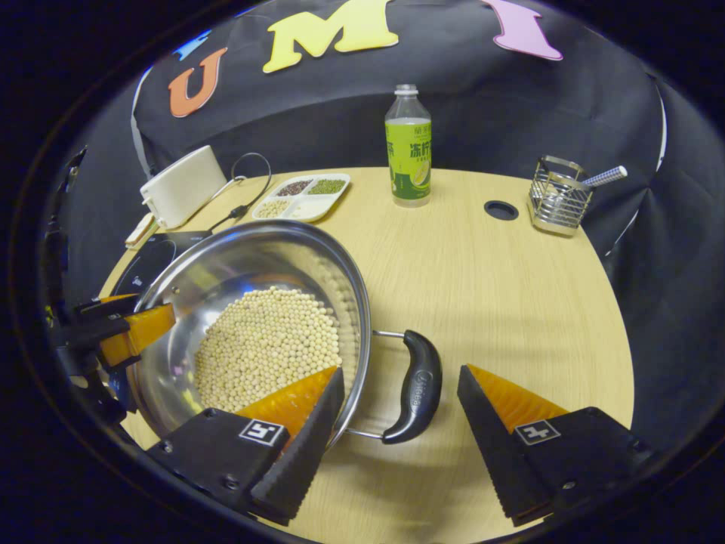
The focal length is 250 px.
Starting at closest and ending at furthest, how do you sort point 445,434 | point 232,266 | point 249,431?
point 249,431
point 445,434
point 232,266

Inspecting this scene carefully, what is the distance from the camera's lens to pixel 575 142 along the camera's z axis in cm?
33.0

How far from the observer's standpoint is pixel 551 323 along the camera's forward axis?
18.5 centimetres

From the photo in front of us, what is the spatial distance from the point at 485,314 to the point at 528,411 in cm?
15.3

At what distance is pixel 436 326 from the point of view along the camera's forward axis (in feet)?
0.705

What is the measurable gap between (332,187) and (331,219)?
9.4 cm

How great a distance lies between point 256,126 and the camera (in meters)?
0.507

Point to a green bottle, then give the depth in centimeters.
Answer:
(408, 146), 27.8 centimeters

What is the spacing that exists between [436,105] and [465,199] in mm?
297

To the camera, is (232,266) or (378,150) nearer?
(232,266)

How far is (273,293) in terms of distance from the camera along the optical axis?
0.268 m

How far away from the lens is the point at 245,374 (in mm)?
203

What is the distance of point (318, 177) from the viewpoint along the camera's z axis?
0.448 metres

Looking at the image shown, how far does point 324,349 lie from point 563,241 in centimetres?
35.5

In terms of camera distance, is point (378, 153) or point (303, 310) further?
point (378, 153)

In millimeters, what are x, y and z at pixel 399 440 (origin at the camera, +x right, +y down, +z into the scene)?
(15, 99, 95)

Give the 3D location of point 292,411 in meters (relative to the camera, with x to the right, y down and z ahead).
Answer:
(-0.035, 0.071, 0.091)

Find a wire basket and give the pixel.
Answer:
(556, 200)

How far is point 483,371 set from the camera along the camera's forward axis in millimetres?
115

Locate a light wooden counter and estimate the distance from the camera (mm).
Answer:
(488, 303), 220 mm
